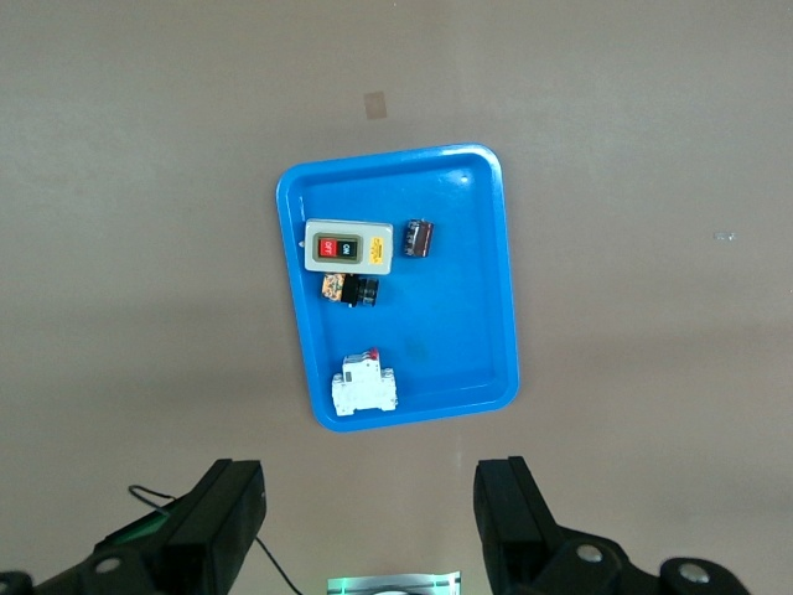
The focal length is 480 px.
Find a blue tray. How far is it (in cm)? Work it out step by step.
Location: (439, 325)
Opposite edges: (384, 154), (418, 420)
Size in the image = sqrt((418 - 384)^2 + (420 - 154)^2) = 268 px
Actual size ≈ 32.8 cm
Distance = focal length * actual size / size in the image = 480 * 32.8 / 268 = 58.7 cm
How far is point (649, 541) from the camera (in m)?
0.70
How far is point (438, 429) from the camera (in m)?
0.65
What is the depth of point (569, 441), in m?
0.66
